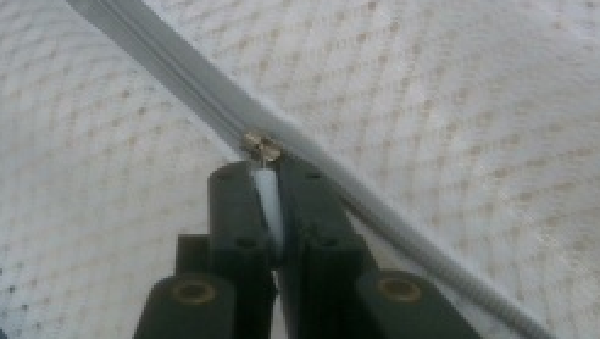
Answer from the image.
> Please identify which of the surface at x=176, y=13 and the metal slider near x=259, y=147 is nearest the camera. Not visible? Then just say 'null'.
the metal slider near x=259, y=147
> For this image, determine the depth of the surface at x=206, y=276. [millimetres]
71 millimetres
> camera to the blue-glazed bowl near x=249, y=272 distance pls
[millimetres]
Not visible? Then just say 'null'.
null
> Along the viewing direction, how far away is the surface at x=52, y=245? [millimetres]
151 millimetres
